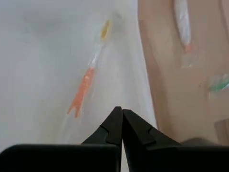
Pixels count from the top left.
Tell me if the white tray located at (40,57) is beyond 0.1m from the camera.
Answer: Yes
Tell me if the spot at pixel (177,136) is beyond 0.3m from the camera.
Answer: No
Tell me if the spot at pixel (90,18) is beyond 0.3m from the camera.
Answer: No
Tell me if the spot at pixel (117,114) is beyond 0.04m from the camera.
Answer: Yes
